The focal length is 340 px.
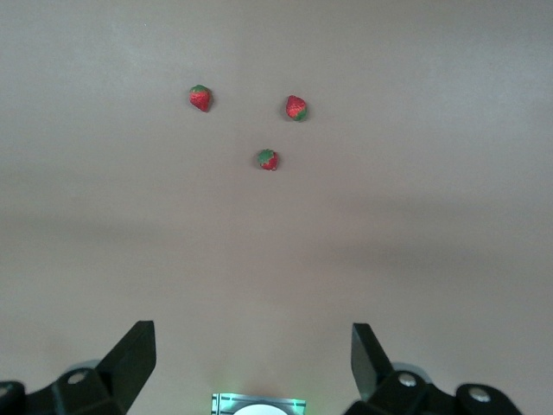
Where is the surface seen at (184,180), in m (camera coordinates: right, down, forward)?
(-0.160, -0.049, 0.568)

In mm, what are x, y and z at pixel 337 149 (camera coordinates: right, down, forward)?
(97, -99, 552)

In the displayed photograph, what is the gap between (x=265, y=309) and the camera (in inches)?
25.05

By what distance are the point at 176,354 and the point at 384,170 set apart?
21.00 inches

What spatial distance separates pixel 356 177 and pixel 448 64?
221 millimetres

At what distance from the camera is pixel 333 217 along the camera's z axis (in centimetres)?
58.4

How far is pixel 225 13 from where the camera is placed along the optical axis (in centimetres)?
49.5

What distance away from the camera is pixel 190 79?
0.52 m

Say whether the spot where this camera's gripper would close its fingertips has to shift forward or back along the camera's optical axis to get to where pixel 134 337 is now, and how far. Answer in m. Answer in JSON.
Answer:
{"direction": "back", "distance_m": 0.032}

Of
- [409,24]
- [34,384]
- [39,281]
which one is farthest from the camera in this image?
[34,384]

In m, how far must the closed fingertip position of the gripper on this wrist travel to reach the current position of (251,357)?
0.56

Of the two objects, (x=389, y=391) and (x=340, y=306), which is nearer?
(x=389, y=391)

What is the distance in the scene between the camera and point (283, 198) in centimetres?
57.6

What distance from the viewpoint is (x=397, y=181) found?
1.856 ft

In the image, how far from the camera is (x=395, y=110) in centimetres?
53.3

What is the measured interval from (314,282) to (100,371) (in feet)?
1.73

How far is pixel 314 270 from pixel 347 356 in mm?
204

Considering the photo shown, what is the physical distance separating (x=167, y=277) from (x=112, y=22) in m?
0.43

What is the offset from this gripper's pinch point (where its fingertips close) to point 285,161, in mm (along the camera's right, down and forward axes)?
(22, -139, 395)

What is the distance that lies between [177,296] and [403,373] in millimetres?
583

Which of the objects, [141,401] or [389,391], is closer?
[389,391]

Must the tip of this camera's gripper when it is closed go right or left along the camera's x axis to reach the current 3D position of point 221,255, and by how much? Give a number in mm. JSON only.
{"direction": "left", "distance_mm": 92}

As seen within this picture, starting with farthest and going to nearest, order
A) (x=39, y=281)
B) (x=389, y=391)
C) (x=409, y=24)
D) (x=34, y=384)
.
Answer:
1. (x=34, y=384)
2. (x=39, y=281)
3. (x=409, y=24)
4. (x=389, y=391)

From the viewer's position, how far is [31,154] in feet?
1.82

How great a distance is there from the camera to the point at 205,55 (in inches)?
20.19

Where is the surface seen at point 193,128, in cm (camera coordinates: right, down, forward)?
(-13.9, -13.1, 54.4)
